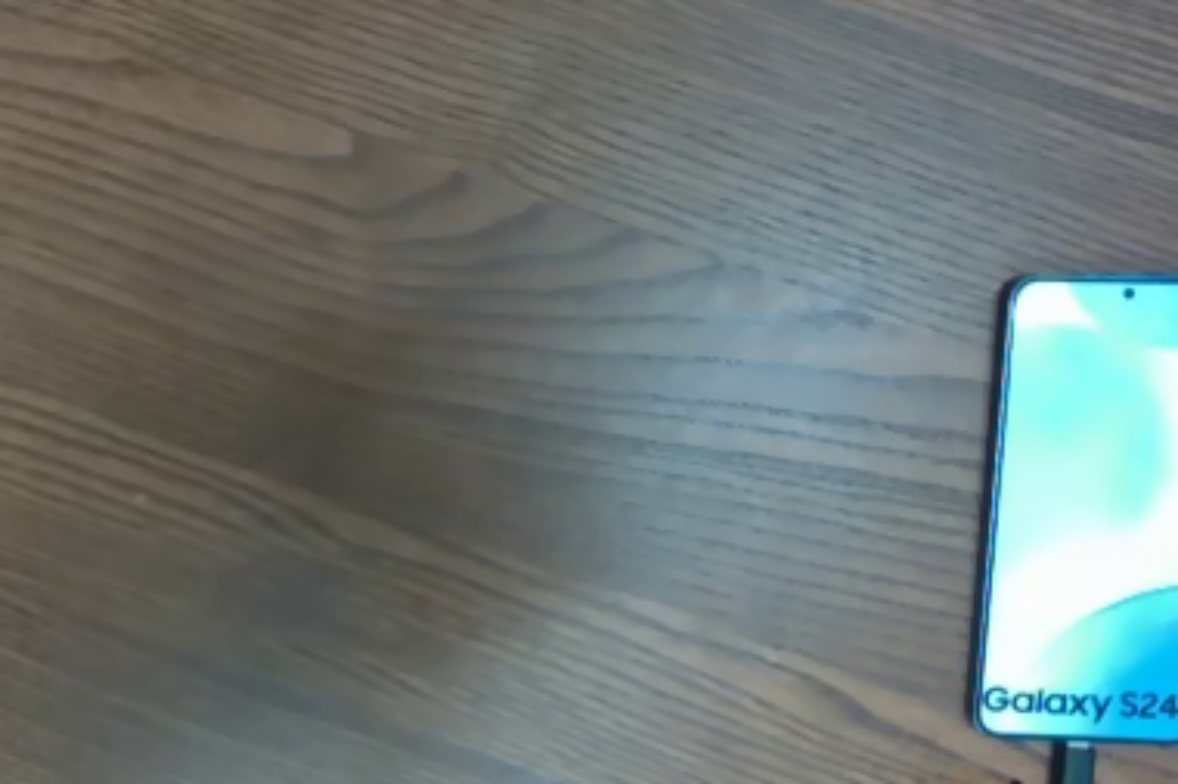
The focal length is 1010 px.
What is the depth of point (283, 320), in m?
0.353
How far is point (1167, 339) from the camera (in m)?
0.327
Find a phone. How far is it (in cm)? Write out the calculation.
Location: (1123, 342)
Edge pixels: (1079, 737), (1129, 278)
Size in the image = √((1129 - 1079)² + (737 - 278)²) = 462 px
True size ≈ 15.5 cm
Depth = focal length × true size / size in the image = 1010 × 15.5 / 462 = 33.9 cm
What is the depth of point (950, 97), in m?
0.332
